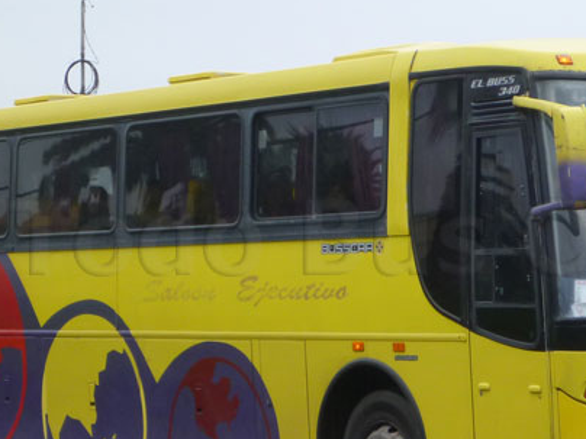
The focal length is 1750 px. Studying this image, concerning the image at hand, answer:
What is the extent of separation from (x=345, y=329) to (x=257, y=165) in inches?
64.4

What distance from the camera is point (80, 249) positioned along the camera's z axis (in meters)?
15.5

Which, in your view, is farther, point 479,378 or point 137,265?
point 137,265

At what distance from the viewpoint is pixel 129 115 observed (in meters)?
15.1

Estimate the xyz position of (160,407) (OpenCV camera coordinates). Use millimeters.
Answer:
(-1102, 1567, 14588)

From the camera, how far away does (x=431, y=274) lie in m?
12.1

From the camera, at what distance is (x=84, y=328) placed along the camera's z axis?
50.8 feet

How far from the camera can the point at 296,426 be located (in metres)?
13.2

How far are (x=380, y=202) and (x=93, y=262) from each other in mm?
3752

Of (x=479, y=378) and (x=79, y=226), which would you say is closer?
(x=479, y=378)

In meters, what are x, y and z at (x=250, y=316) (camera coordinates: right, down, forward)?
(-0.33, 0.76, 13.69)

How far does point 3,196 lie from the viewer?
54.3ft

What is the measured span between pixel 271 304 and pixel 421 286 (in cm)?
171

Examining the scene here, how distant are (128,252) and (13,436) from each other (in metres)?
2.56

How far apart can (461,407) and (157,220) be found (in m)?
3.87

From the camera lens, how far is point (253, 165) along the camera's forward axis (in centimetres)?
1368

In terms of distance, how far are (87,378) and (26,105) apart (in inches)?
112

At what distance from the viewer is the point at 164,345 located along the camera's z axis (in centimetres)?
1460

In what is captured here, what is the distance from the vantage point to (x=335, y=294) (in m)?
12.8

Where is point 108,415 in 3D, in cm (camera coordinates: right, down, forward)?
(-160, 170, 1521)
